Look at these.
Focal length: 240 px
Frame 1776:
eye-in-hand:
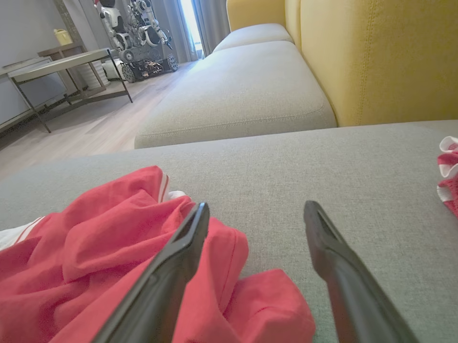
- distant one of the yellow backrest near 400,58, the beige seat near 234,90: the beige seat
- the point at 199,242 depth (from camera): 9.0 cm
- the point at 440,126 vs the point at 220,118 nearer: the point at 440,126
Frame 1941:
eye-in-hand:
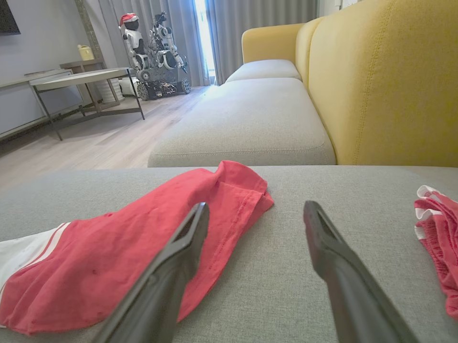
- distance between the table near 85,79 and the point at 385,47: 217.1 cm
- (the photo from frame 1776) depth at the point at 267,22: 248.0 cm
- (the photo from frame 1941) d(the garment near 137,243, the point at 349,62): 61.5 cm
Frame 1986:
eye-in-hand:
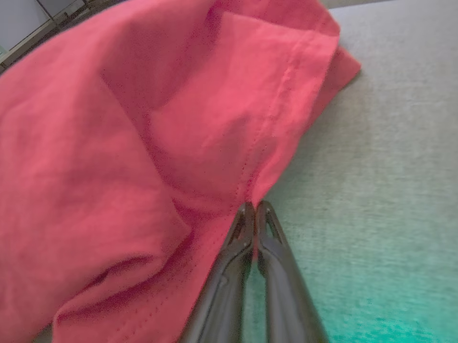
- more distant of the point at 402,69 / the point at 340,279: the point at 402,69
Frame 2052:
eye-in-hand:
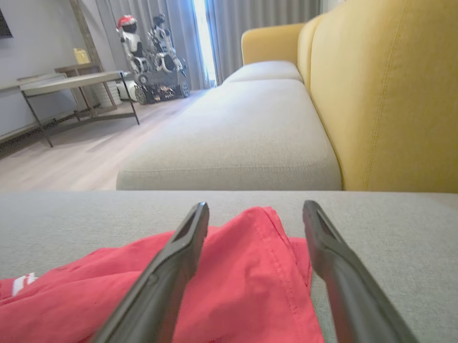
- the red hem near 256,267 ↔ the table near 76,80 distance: 219.0 cm
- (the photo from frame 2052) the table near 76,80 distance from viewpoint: 188.7 cm
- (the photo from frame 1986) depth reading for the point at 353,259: 8.4 cm
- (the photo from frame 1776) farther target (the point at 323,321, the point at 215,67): the point at 215,67
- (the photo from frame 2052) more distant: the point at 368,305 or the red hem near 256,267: the red hem near 256,267
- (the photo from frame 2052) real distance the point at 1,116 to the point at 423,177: 273.8 cm
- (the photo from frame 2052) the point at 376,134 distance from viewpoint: 39.8 cm
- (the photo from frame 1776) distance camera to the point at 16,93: 218.1 cm
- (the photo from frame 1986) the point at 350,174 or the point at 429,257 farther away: the point at 350,174
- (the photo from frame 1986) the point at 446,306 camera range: 6.5 cm
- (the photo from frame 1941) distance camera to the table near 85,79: 200.4 cm
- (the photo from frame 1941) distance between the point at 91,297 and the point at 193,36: 390.3 cm
